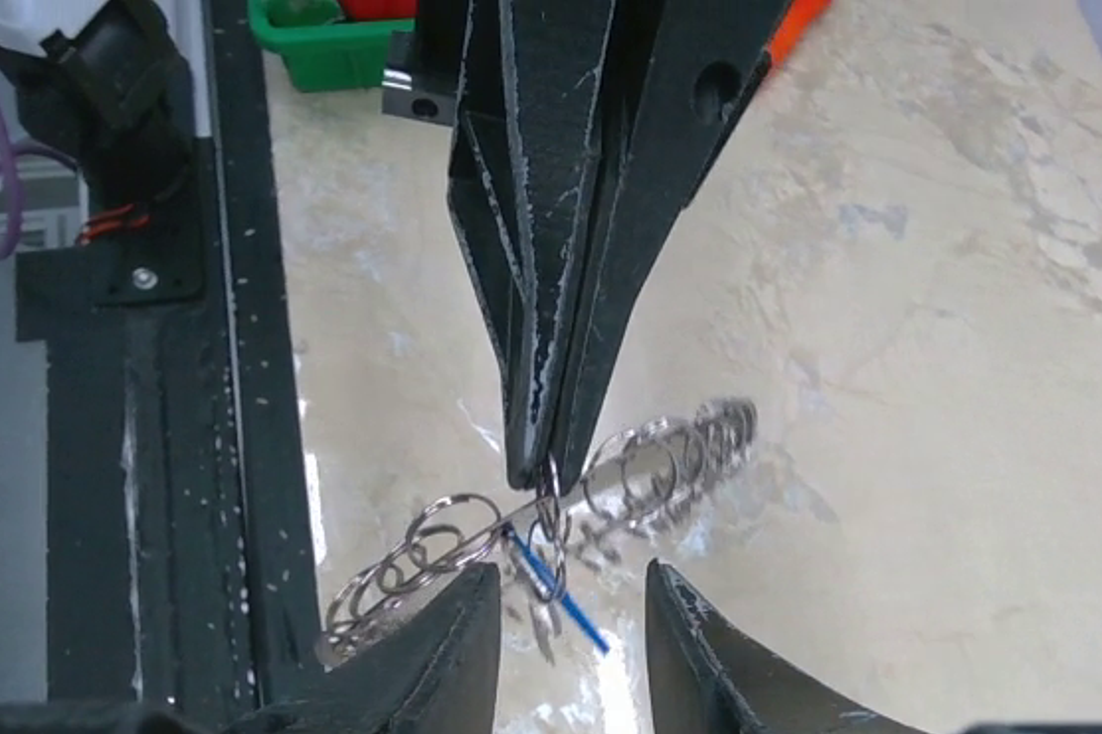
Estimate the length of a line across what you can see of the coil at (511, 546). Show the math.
Actual size ≈ 28.7 cm
Edges: (325, 615), (745, 460)
Apparent size = √((745 − 325)² + (615 − 460)²) = 448 px
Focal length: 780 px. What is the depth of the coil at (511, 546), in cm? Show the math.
Distance = focal length × actual size / apparent size = 780 × 28.7 / 448 = 50.0 cm
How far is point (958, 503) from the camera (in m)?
0.534
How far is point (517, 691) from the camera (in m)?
0.468
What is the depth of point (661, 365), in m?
0.540
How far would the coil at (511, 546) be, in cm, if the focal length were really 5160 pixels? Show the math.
Distance = focal length × actual size / apparent size = 5160 × 28.7 / 448 = 330.6 cm
